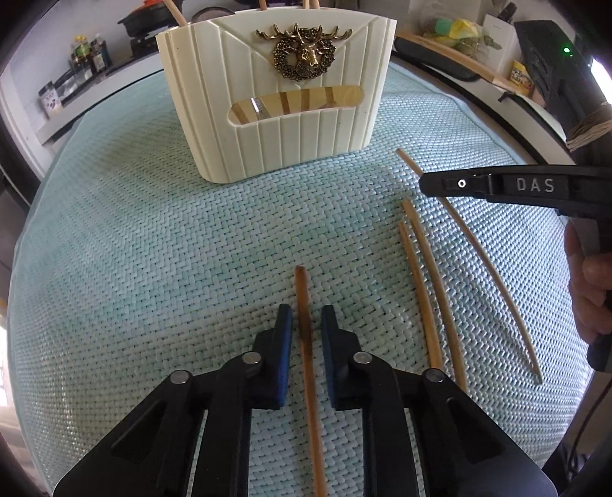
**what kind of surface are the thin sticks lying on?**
they're lying on a pale blue-green woven surface.

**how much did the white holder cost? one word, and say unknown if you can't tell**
unknown

**How long would a straight line from the shared white holder at (275, 98) to the woven mat at (152, 228) be, in inches?**
About 5.1in.

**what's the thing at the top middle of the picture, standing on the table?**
it's a white ribbed holder with a gold-coloured animal head ornament on the front.

**Give me the depth of the point at (420, 143). I need it in inches.**
About 8.4in.

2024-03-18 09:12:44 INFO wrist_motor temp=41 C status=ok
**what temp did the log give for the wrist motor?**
41 c

